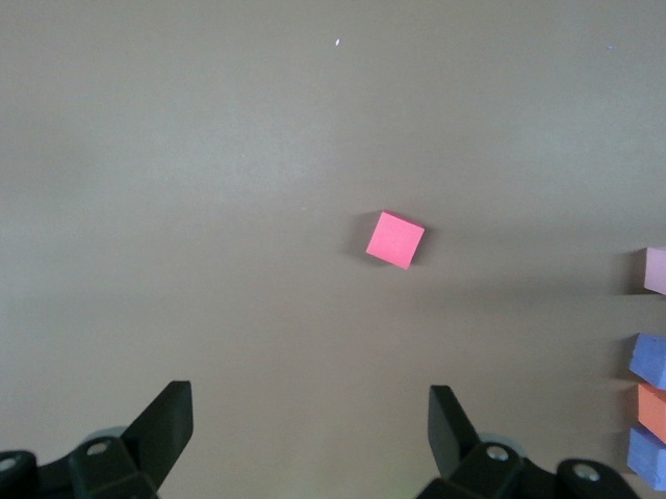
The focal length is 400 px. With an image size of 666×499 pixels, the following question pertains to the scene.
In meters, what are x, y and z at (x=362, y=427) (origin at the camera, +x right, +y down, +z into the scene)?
(0.043, 0.282, 0.652)

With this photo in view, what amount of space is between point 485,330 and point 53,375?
2.371ft

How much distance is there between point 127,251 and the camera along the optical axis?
2.095 ft

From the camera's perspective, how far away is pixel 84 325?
2.189ft

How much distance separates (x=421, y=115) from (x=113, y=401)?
0.683 m

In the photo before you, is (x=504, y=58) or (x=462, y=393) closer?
(x=504, y=58)

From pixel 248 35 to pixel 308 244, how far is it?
1.019 ft

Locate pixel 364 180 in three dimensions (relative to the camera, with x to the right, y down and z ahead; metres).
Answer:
(0.041, -0.107, 0.587)

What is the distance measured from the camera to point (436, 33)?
54.6cm

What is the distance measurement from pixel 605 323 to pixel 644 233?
0.140m

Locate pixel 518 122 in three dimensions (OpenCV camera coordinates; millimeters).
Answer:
(253, -183, 555)

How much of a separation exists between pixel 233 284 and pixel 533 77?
524 millimetres

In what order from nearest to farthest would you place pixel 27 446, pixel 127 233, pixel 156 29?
pixel 156 29 < pixel 127 233 < pixel 27 446

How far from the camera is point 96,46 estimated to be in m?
0.591

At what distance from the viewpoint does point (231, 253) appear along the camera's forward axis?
0.624 meters

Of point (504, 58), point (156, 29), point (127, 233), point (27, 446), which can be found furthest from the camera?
point (27, 446)

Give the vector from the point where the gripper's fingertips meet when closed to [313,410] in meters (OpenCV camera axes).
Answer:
(-0.026, 0.192, 0.490)

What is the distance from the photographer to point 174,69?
0.586m

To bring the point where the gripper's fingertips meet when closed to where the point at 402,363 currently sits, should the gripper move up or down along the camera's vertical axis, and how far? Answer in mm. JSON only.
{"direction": "down", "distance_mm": 108}

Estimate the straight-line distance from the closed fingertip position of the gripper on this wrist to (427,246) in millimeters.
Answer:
460

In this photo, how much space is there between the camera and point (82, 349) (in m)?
0.675

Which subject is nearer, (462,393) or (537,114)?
(537,114)

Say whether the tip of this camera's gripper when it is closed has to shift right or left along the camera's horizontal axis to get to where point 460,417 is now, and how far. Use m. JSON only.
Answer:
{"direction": "right", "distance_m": 0.049}

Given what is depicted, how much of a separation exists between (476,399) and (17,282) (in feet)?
2.533

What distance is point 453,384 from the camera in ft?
2.055

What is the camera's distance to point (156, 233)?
629 millimetres
